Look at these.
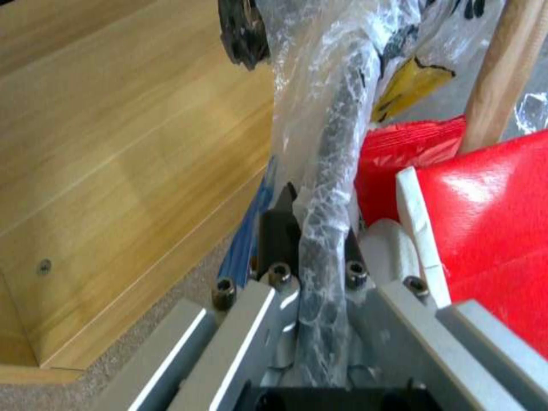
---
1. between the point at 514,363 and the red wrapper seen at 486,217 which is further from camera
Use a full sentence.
Ranking the point at 514,363 and the red wrapper seen at 486,217 by depth, the farther comes out as the red wrapper seen at 486,217.
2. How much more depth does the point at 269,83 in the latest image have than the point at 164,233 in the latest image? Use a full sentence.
The additional distance from the camera to the point at 269,83 in the latest image, beyond the point at 164,233 in the latest image, is 91 mm.
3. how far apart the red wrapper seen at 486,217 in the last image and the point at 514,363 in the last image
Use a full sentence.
The Euclidean distance from the red wrapper seen at 486,217 in the last image to the point at 514,363 in the last image measures 96 mm.
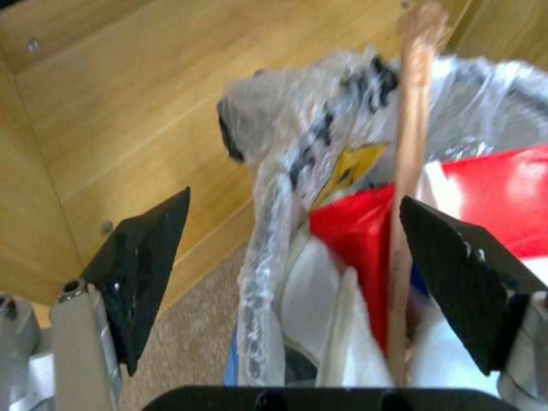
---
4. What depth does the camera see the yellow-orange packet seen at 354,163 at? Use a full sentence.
Seen from the camera, the yellow-orange packet seen at 354,163 lies at a depth of 176 mm.
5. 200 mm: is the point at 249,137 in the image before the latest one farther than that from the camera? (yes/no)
yes
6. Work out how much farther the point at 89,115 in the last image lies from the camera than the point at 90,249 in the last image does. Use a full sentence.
How much farther the point at 89,115 in the last image is than the point at 90,249 in the last image from the camera: 48 mm.
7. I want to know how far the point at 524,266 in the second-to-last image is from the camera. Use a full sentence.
The range from the camera to the point at 524,266 in the second-to-last image is 139 mm.
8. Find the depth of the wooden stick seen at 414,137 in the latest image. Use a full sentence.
Looking through the camera, the wooden stick seen at 414,137 in the latest image is about 150 mm away.
